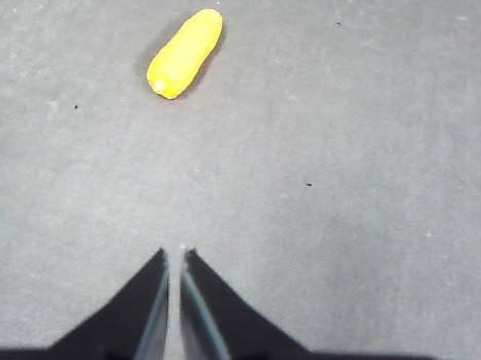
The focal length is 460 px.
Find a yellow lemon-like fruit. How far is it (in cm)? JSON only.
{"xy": [173, 68], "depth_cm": 46.7}
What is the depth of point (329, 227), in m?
0.45
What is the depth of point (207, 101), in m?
0.50
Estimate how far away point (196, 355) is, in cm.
10.1
